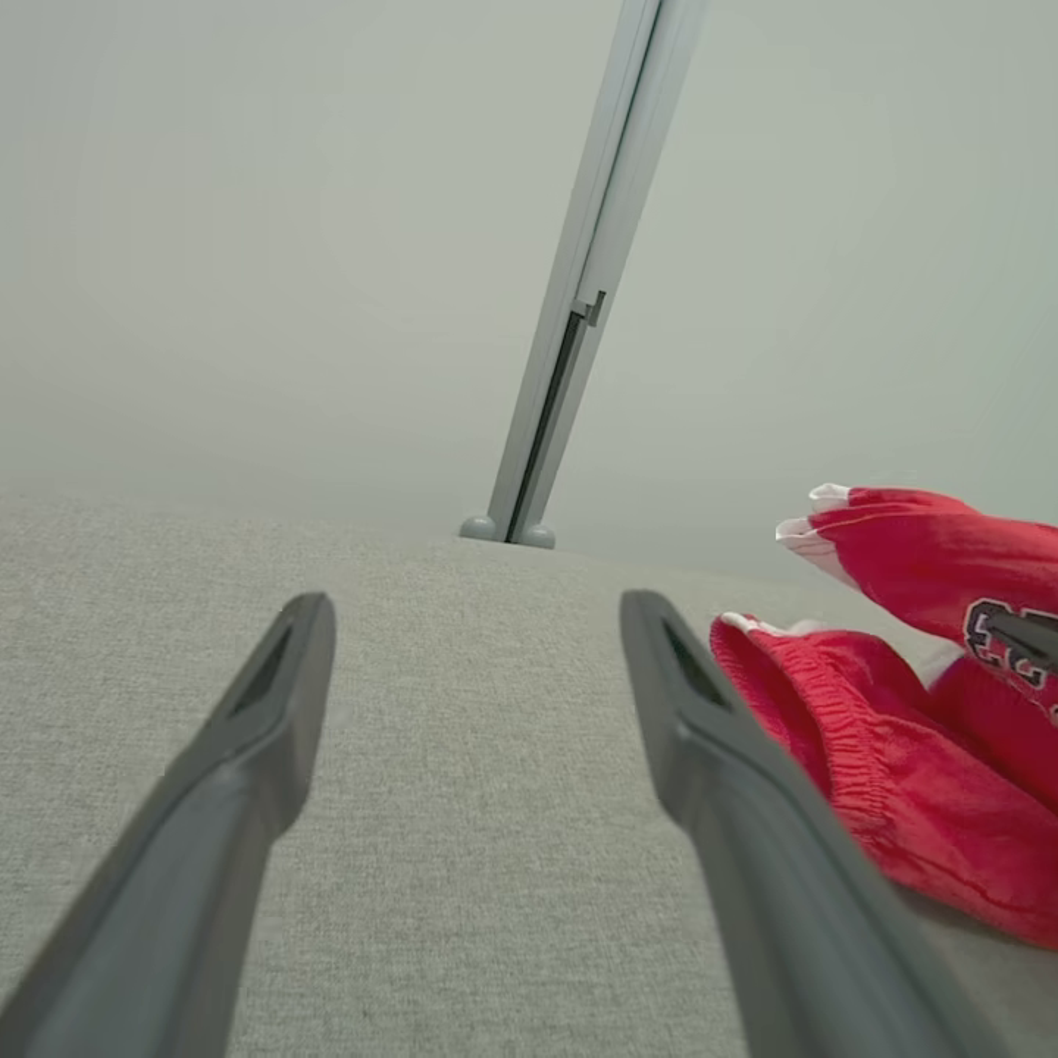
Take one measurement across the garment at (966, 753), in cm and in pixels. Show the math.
Real size ≈ 14.2 cm
Opposite edges: (916, 890), (1049, 527)
Size in pixels = √((1049 - 916)² + (890 - 527)²) = 387 px
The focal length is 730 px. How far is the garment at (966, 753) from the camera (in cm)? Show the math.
Depth = focal length × real size / size in pixels = 730 × 14.2 / 387 = 26.8 cm
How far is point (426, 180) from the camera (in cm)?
63.4
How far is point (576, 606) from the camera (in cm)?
41.4
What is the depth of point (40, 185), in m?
0.582
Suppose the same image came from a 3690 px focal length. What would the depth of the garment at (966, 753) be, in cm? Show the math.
Depth = focal length × real size / size in pixels = 3690 × 14.2 / 387 = 135.4 cm
